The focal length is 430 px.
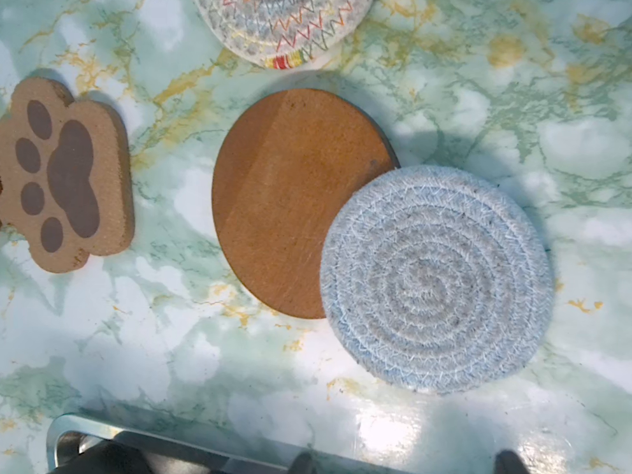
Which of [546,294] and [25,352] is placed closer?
[546,294]

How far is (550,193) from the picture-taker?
0.563 ft

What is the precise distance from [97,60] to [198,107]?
0.08 meters

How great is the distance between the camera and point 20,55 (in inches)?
12.39

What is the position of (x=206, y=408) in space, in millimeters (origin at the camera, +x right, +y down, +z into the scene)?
(-65, 100, 284)

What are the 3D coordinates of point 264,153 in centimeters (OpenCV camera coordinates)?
(-2.4, -4.0, 22.7)

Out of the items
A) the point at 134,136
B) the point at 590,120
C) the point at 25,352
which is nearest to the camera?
the point at 590,120

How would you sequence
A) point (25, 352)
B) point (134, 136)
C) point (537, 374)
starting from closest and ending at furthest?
point (537, 374), point (134, 136), point (25, 352)

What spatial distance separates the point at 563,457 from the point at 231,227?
19.8 centimetres

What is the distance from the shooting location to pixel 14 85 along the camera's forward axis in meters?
0.32

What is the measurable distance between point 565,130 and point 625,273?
62 millimetres

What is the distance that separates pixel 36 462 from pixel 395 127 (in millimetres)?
372

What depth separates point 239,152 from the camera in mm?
234

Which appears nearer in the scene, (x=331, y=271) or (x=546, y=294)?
(x=546, y=294)

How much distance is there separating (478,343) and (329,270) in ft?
0.25

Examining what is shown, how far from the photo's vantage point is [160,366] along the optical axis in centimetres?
29.7

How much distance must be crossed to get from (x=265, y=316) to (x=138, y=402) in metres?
0.12

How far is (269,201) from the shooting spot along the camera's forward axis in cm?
22.9

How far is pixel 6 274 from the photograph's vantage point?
0.35 meters

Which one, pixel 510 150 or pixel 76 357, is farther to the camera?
pixel 76 357

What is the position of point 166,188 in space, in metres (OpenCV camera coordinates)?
(-0.085, -0.027, 0.273)

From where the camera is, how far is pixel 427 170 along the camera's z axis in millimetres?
182

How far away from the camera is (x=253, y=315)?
25.7 centimetres
